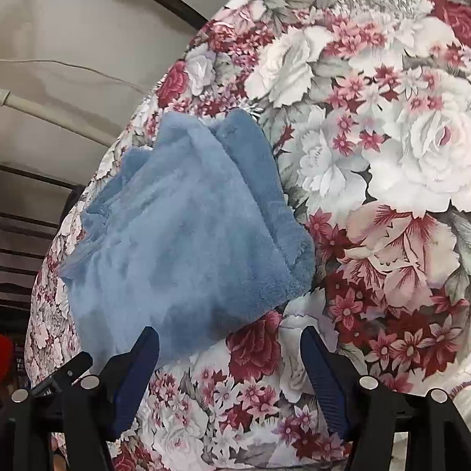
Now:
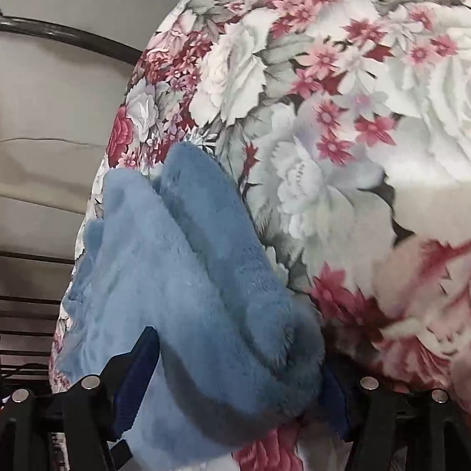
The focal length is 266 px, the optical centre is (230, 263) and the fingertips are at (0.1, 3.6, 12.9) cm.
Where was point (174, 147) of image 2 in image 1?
[227, 108]
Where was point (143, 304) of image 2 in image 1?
[186, 216]
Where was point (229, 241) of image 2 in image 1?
[264, 183]
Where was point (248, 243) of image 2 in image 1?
[276, 187]
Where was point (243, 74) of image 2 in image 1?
[295, 74]
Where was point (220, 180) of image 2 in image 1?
[263, 142]
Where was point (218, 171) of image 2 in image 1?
[262, 136]
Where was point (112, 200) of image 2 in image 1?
[167, 136]
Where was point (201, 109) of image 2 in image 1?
[254, 87]
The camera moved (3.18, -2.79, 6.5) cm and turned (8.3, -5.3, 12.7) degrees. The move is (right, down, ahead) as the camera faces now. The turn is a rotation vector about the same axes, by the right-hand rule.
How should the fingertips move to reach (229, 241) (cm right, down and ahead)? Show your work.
In image 1: (264, 183)
Lens distortion: small
Corrected for the turn = (264, 183) rotated by (-8.3, 5.3, -12.7) degrees = (274, 214)
Shift in x = 274 − 229 = 45 px
Pixels from centre = 274 − 230 = 44 px
Depth = (focal length × move right − pixels from centre × move ahead) / shift = (266 × 3.18 − 44 × 6.5) / 45 = (845.88 − 286) / 45 = 559.88 / 45 = 12.4 cm
Right of the camera = (x − centre x) × depth / focal length = (229 − 230) × 12.4 / 266 = 0.0 cm
Down from the camera = (y − centre y) × depth / focal length = (241 − 263) × 12.4 / 266 = -1.0 cm
Offset = (right, down, depth) − fingertips = (0.0, -1.0, 12.4) − (0.1, 3.6, 12.9) = (-0.1, -4.6, -0.5) cm
Between the fingers? no
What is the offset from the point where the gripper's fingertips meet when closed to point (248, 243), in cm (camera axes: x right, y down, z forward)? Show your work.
In image 1: (276, 187)
Lens distortion: small
Corrected for the turn = (276, 187) rotated by (-8.3, 5.3, -12.7) degrees = (286, 215)
Shift in x = 286 − 248 = 38 px
Pixels from centre = 286 − 230 = 56 px
Depth = (focal length × move right − pixels from centre × move ahead) / shift = (266 × 3.18 − 56 × 6.5) / 38 = (845.88 − 364) / 38 = 481.88 / 38 = 12.7 cm
Right of the camera = (x − centre x) × depth / focal length = (248 − 230) × 12.7 / 266 = 0.9 cm
Down from the camera = (y − centre y) × depth / focal length = (243 − 263) × 12.7 / 266 = -1.0 cm
Offset = (right, down, depth) − fingertips = (0.9, -1.0, 12.7) − (0.1, 3.6, 12.9) = (0.8, -4.6, -0.2) cm
Between the fingers? no
